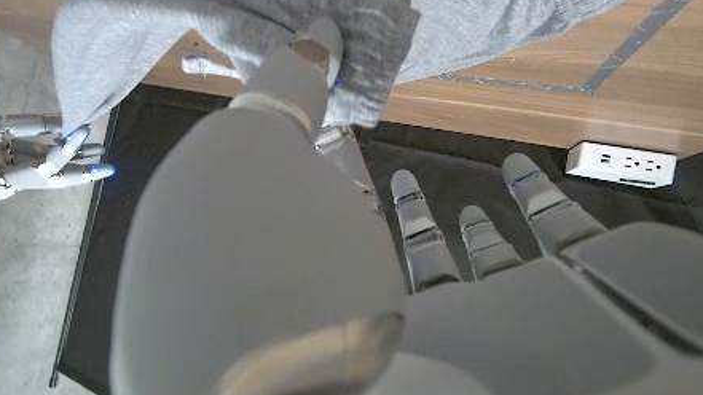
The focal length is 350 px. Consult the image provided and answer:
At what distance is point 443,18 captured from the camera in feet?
1.225

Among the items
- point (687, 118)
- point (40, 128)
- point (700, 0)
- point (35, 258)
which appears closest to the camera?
point (700, 0)

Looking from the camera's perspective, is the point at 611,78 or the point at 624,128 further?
the point at 624,128

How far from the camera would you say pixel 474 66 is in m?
0.462

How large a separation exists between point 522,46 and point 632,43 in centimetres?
9.8

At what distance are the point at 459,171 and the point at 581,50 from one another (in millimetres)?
380

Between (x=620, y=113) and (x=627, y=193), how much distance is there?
228 mm

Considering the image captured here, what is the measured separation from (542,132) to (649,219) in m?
0.239

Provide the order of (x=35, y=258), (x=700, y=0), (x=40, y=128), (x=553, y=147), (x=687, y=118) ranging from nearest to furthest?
(x=700, y=0) → (x=40, y=128) → (x=687, y=118) → (x=553, y=147) → (x=35, y=258)

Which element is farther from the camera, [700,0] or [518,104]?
[518,104]

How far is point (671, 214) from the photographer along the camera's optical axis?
647 mm

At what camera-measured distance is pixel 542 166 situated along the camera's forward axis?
2.351 feet

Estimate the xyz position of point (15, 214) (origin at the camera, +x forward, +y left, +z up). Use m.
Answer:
(0.953, 0.946, -0.044)

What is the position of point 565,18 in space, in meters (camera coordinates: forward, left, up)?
(0.323, -0.188, 0.145)

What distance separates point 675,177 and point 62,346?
1.576m

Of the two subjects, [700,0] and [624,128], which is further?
[624,128]

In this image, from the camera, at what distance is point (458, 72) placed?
0.493m

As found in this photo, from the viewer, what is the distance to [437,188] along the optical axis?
2.516 feet

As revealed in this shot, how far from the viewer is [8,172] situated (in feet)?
1.181

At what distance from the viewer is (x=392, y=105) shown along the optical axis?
2.321 feet

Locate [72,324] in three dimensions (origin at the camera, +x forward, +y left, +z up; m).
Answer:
(1.038, 0.854, -0.357)

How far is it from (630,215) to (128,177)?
1233 mm

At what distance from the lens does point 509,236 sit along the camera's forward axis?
71.5 centimetres
